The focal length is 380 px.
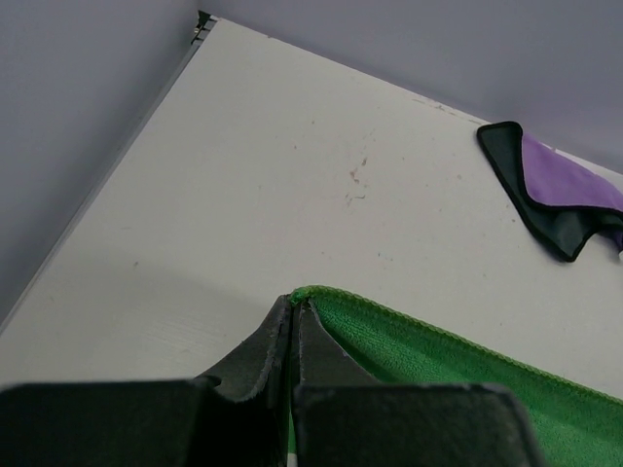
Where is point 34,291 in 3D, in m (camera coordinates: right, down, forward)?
(-0.294, 0.057, 0.389)

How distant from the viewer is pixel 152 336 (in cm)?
39.6

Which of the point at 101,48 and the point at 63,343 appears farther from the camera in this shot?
the point at 101,48

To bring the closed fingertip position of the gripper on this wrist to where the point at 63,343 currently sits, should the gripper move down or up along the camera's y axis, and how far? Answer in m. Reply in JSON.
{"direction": "down", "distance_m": 0.083}

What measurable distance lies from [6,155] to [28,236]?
100 millimetres

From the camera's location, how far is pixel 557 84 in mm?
623

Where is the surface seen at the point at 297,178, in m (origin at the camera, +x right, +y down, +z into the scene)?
(-0.029, -0.082, 0.535)

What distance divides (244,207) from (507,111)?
517 millimetres

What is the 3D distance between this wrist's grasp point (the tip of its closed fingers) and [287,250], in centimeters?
33.2

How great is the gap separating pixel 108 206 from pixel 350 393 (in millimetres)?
491

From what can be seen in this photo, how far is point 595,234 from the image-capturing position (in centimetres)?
62.4

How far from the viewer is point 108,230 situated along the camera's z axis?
1.434 ft

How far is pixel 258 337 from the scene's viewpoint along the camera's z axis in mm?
100

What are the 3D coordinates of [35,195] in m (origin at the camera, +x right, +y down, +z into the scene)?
(-0.299, -0.044, 0.398)

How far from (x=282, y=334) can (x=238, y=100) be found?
1.769ft

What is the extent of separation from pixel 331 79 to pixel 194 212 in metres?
0.345

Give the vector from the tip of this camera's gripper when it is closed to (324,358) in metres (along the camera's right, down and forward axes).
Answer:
(0.010, 0.003, -0.063)

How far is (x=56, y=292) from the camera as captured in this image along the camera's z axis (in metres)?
0.394

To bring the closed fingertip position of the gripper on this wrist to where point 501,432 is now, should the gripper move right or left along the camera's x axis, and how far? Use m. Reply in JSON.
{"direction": "right", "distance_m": 0.023}

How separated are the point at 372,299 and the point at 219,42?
1.599 feet

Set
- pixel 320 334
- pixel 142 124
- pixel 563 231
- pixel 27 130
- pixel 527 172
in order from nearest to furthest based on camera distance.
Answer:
pixel 320 334 → pixel 27 130 → pixel 142 124 → pixel 563 231 → pixel 527 172

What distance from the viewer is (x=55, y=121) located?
393 mm

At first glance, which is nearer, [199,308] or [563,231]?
[199,308]

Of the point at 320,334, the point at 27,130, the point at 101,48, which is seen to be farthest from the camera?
the point at 101,48

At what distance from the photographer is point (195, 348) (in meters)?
0.401

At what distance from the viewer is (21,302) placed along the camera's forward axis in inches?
15.13

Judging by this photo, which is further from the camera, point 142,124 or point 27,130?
point 142,124
